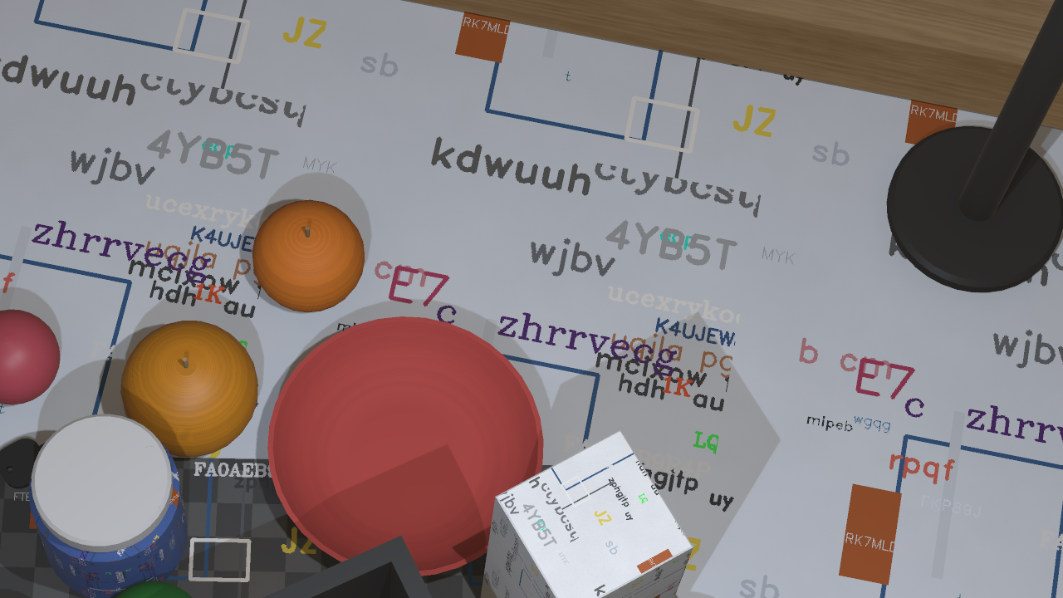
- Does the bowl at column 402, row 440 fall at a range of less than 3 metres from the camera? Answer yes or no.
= yes
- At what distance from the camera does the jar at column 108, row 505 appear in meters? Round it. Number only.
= 1.5
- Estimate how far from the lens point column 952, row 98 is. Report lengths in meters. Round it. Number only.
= 2.4
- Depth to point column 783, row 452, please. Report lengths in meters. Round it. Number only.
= 1.6
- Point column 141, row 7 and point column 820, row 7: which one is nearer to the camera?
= point column 141, row 7
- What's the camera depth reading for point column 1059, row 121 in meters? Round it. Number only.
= 2.4
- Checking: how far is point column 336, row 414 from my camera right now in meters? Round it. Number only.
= 1.6
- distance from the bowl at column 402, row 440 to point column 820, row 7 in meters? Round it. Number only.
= 1.0
